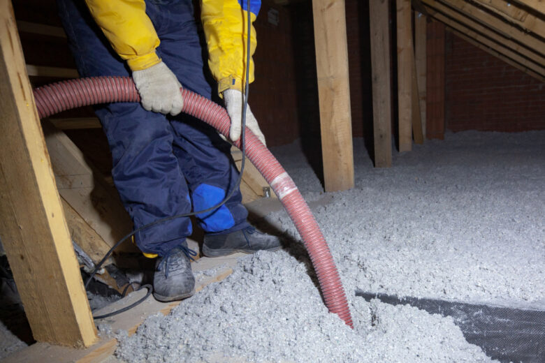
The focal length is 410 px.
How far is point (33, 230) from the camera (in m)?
0.902
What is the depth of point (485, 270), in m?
1.205
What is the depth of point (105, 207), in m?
1.754
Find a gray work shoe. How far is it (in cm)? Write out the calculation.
Position in the image: (239, 242)
Opposite edges: (202, 246), (279, 239)
Span in pixels = sqrt((279 - 202)^2 + (246 - 239)^2) = 77 px
Physical span: about 28.3 cm
Depth = focal length * physical span / span in pixels = 410 * 28.3 / 77 = 150.7 cm
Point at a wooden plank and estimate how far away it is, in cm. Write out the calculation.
Position in the image: (86, 190)
Opposite edges: (42, 121), (131, 251)
Span in pixels = sqrt((131 - 42)^2 + (251 - 121)^2) = 158 px
Physical span: about 67.6 cm
Depth = focal length * physical span / span in pixels = 410 * 67.6 / 158 = 175.4 cm
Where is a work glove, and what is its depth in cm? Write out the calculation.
Position in the image: (237, 116)
Opposite edges: (226, 89), (265, 145)
Span in pixels = sqrt((265 - 226)^2 + (145 - 89)^2) = 68 px
Physical span: about 21.2 cm
Depth = focal length * physical span / span in pixels = 410 * 21.2 / 68 = 127.8 cm
